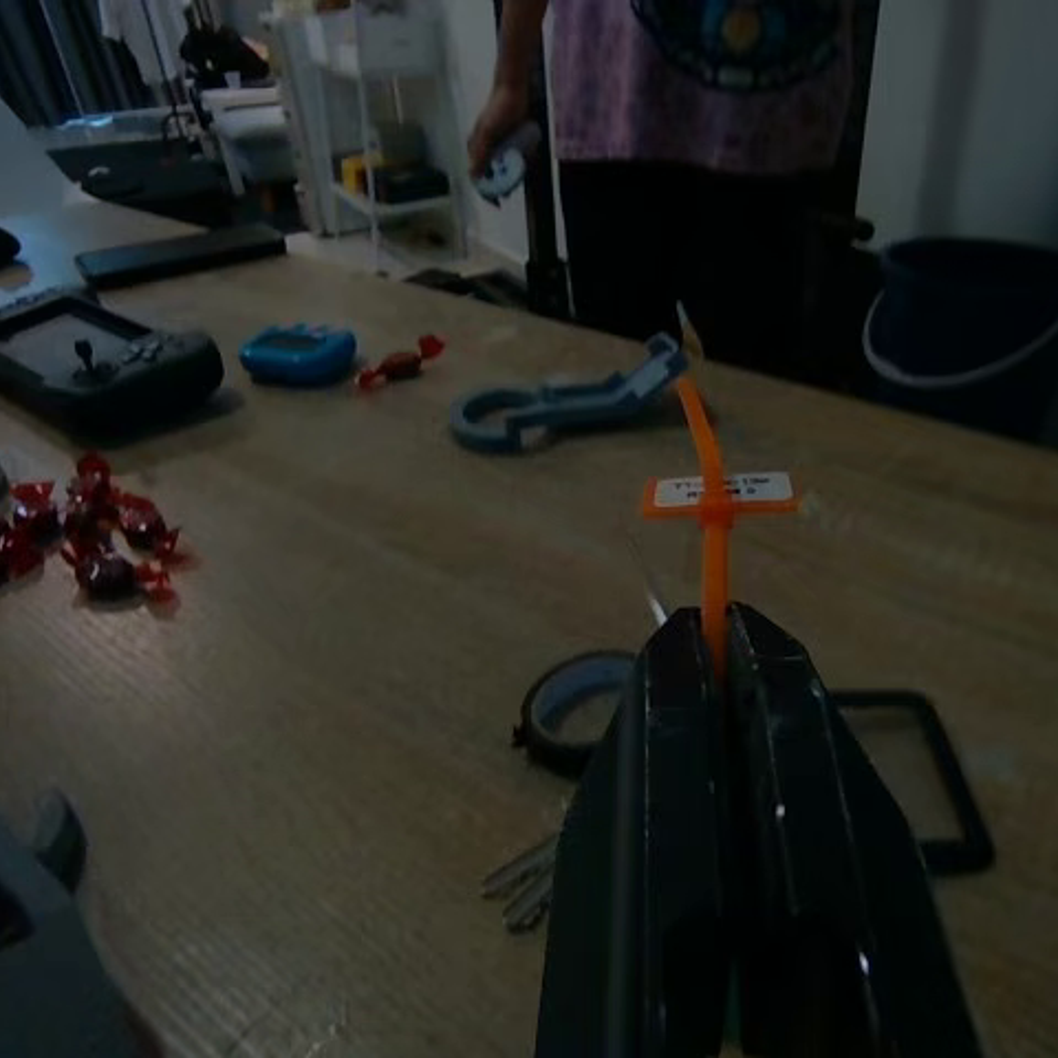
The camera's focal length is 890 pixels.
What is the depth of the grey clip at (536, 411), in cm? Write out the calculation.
Real span: about 13.9 cm
Endpoints: (455, 437), (687, 365)
Span in pixels = sqrt((687 - 455)^2 + (437 - 365)^2) = 243 px
Distance from the camera = focal length * real span / span in pixels = 890 * 13.9 / 243 = 50.9 cm
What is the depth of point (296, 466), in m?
0.498
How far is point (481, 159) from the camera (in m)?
1.131
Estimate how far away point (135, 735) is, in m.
0.325
